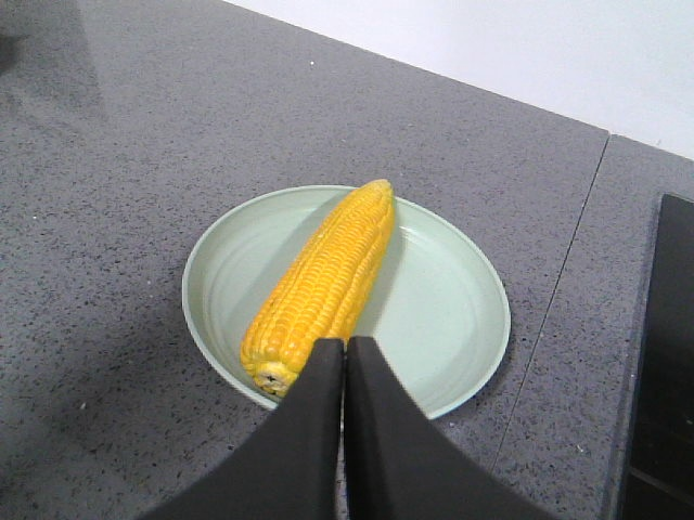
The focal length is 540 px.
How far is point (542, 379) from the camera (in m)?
0.30
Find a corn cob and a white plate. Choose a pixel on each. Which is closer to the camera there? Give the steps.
Corn cob: pixel (319, 298), depth ≈ 28.1 cm
White plate: pixel (437, 316), depth ≈ 31.5 cm
Compare the depths: 28.1 < 31.5
Answer: corn cob
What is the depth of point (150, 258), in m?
0.33
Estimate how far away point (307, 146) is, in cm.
45.0
